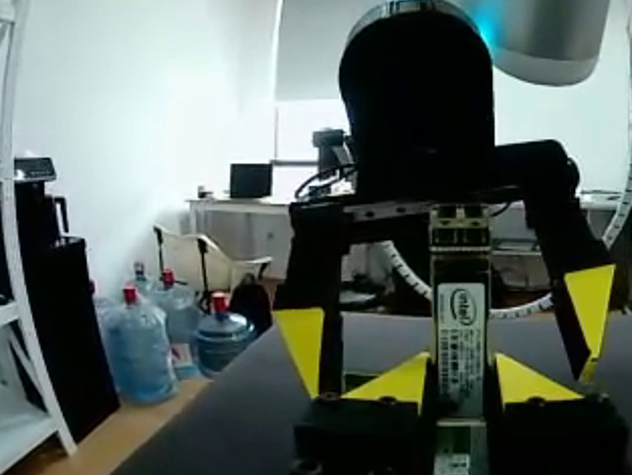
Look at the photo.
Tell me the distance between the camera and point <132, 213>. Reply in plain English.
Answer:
The depth is 7.6 ft.
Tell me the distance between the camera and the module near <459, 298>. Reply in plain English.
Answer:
The depth is 0.3 ft.
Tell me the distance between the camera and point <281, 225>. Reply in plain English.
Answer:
The depth is 11.0 ft.
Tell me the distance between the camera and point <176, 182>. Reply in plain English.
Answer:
The depth is 8.8 ft.
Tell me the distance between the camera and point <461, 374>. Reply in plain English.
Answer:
The depth is 0.3 ft.
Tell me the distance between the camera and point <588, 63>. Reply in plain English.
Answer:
The depth is 0.9 ft.
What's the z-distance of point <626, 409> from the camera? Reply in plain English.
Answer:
About 1.1 ft.
